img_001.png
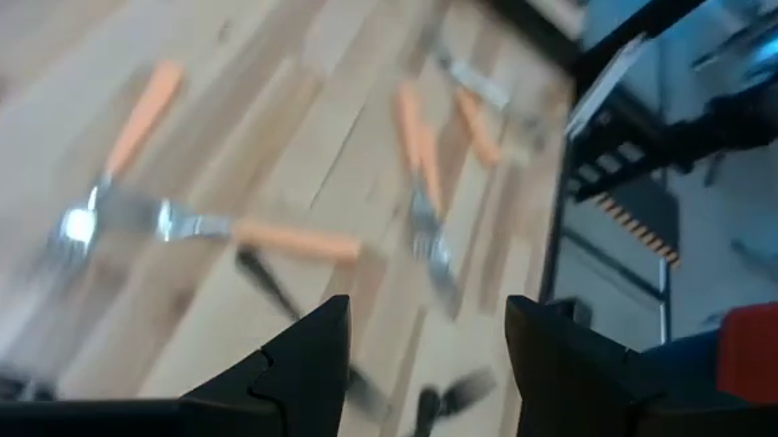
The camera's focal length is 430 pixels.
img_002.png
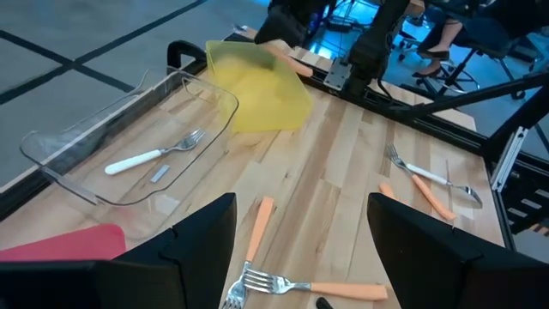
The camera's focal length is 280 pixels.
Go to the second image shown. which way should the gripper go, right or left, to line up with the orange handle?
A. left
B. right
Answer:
B
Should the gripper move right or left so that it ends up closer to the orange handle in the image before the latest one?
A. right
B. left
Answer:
B
